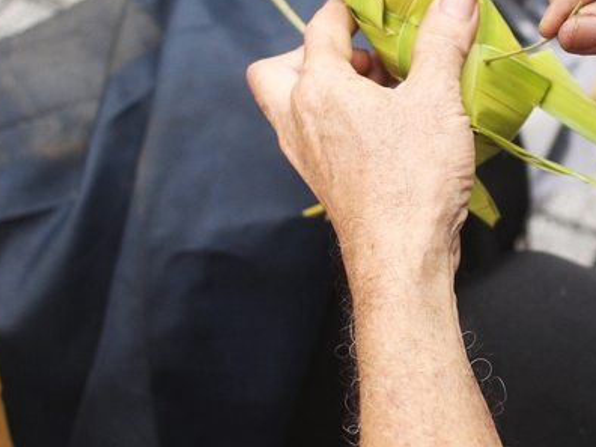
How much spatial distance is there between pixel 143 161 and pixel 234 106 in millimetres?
158

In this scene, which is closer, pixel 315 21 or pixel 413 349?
pixel 413 349

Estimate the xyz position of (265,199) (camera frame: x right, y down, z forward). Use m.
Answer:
(-0.05, -0.04, 1.87)

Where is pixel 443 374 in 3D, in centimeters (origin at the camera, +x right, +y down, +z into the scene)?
(16, 17, 141)

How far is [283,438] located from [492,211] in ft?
1.76

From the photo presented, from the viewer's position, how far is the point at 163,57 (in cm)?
195

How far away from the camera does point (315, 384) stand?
2.02 m

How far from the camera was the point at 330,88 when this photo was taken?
1571mm

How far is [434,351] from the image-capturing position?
55.9 inches

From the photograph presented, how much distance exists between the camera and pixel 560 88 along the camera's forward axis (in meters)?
1.70

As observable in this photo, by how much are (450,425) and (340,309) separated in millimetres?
587

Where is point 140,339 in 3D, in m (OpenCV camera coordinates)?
(-0.22, 0.17, 1.86)

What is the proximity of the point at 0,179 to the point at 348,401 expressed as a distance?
23.9 inches

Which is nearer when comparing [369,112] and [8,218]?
[369,112]

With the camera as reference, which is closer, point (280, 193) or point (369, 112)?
point (369, 112)

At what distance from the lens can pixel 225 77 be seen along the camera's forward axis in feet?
6.35

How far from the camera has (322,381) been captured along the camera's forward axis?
6.66ft

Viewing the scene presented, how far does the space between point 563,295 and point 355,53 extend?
0.49 metres

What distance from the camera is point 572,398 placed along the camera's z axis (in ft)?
5.84

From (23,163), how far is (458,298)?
0.69m

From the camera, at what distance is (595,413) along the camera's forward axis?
176cm
